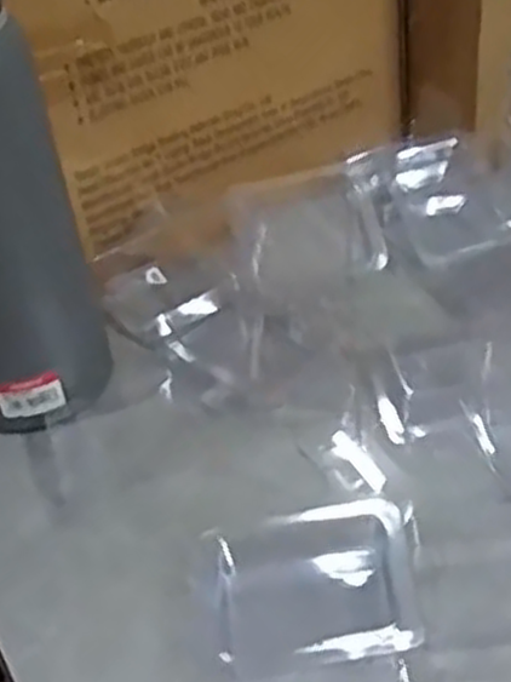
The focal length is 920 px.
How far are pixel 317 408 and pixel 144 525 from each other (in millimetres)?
107

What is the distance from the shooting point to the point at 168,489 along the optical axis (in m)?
0.488

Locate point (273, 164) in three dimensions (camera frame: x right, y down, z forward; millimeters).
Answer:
(12, -121, 623)

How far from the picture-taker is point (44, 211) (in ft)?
1.549

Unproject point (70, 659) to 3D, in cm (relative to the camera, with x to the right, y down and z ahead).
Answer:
(-7.7, 13.5, 42.8)

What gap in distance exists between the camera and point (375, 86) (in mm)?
639

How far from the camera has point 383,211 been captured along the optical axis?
621mm

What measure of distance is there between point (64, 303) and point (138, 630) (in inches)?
6.78

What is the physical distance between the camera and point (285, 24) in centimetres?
57.5

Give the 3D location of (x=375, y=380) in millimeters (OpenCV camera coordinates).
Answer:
(68, 22, 521)

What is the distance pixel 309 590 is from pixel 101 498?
0.399 feet

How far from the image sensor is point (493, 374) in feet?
1.615

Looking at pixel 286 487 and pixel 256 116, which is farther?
pixel 256 116

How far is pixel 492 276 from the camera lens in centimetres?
54.6

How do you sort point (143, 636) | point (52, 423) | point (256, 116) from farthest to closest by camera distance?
point (256, 116) > point (52, 423) > point (143, 636)

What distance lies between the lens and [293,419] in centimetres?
50.5

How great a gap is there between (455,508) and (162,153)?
0.919 ft

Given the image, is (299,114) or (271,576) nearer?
(271,576)

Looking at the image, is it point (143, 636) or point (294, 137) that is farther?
point (294, 137)

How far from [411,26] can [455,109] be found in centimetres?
6.7

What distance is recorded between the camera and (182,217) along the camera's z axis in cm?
59.1

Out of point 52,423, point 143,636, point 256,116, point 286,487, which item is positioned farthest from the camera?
point 256,116

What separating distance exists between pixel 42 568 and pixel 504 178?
38.9 cm
